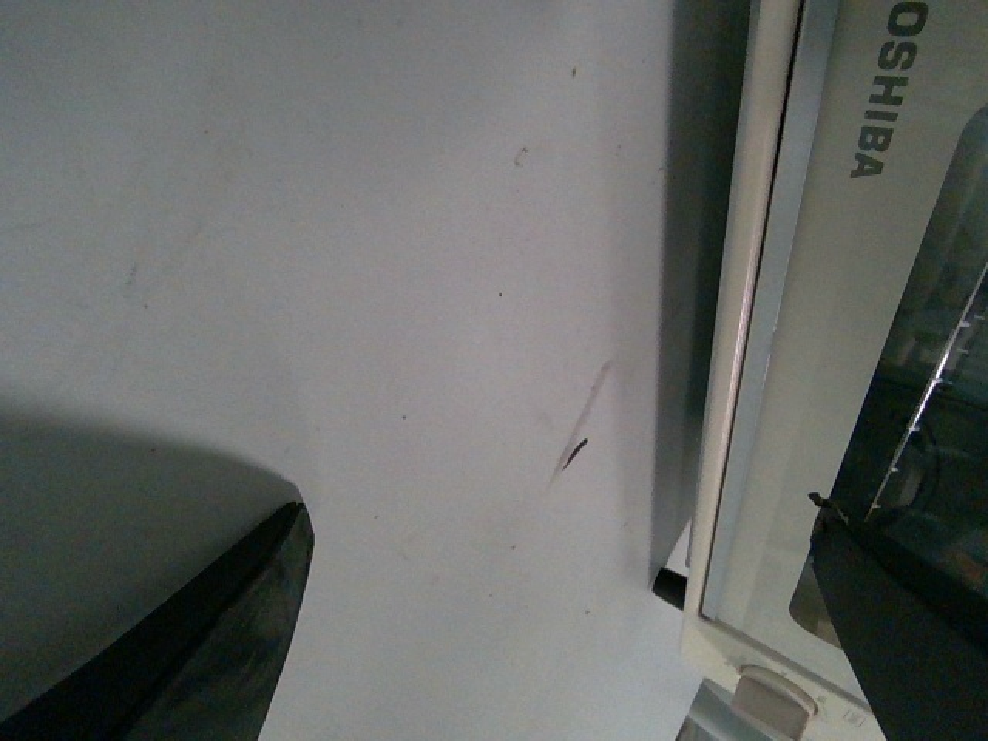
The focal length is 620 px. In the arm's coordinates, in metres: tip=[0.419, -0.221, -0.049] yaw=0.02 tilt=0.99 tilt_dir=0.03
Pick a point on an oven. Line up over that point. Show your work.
Oven: at (865, 232)
Going straight down, the gripper lands at: (405, 446)
Offset right in the picture ≈ 0.098 m
Offset up in the picture ≈ 0.030 m
Picture right, in the arm's axes = (cos(yaw), sin(yaw)) = (cos(0.02), sin(0.02)) = (1.000, 0.020)
Picture up, in the arm's axes = (-sin(yaw), cos(yaw)) = (-0.020, 1.000)
Move = offset right · picture right + offset up · picture up = 0.098 · (1.000, 0.020) + 0.030 · (-0.020, 1.000) = (0.097, 0.032) m
Goal = tip + move = (0.419, -0.221) + (0.097, 0.032) = (0.516, -0.189) m
Length of the move = √(0.097² + 0.032²) = 0.102 m
Lined up to begin with (within 0.02 m)? 0.102 ≥ 0.02, so no
